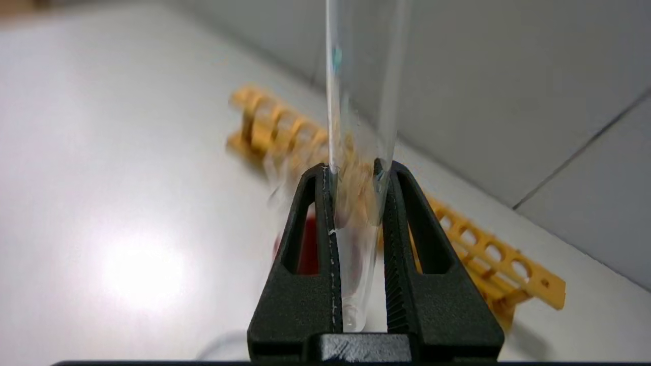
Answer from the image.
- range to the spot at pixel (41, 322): 26.2 centimeters
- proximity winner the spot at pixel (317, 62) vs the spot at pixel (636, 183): the spot at pixel (636, 183)
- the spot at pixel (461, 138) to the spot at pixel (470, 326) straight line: 45.3 centimeters
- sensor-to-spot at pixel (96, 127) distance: 40.5 centimeters
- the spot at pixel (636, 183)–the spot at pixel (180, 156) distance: 57.3 centimeters
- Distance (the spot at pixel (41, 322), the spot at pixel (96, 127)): 23.8 centimeters
